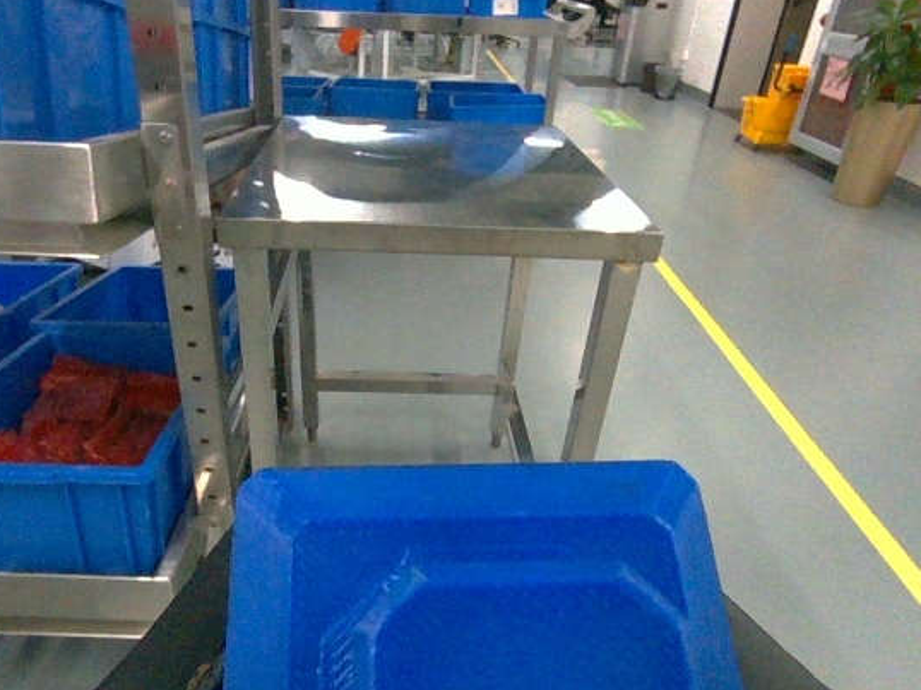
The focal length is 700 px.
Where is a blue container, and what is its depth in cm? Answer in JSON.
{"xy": [428, 613], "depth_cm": 6.1}
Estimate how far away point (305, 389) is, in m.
1.680
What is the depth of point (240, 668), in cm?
6.3
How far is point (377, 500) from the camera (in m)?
0.065
